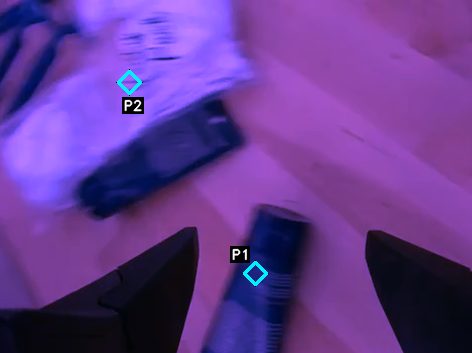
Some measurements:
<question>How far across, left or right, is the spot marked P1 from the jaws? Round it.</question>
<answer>1 cm to the left</answer>
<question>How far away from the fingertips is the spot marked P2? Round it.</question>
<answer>16 cm</answer>
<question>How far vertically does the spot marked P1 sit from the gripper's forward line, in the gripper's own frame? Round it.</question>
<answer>3 cm down</answer>
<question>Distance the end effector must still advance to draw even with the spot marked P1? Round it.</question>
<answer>3 cm</answer>
